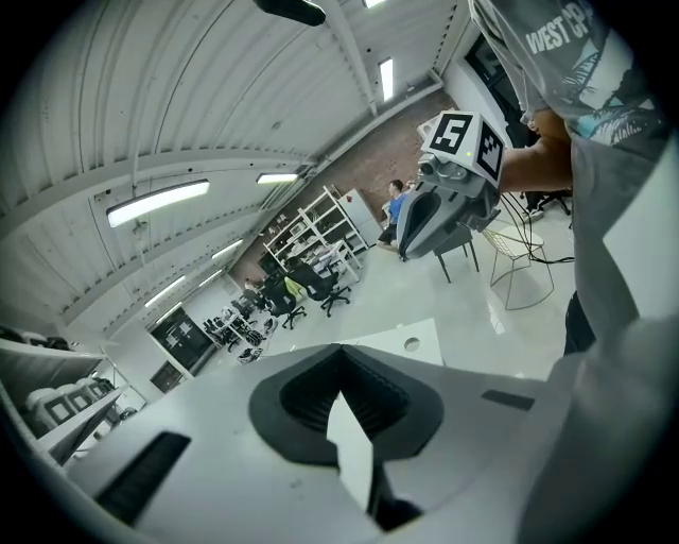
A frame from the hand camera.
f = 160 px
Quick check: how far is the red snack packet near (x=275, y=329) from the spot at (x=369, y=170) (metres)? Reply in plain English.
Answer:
I don't see any red snack packet in this image.
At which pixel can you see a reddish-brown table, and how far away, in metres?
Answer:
I don't see a reddish-brown table.
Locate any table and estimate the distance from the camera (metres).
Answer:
(x=415, y=338), 0.52 meters
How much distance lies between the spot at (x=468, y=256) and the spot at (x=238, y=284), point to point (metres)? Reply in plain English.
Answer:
A straight line from the spot at (x=468, y=256) to the spot at (x=238, y=284) would be 7.62 meters long.
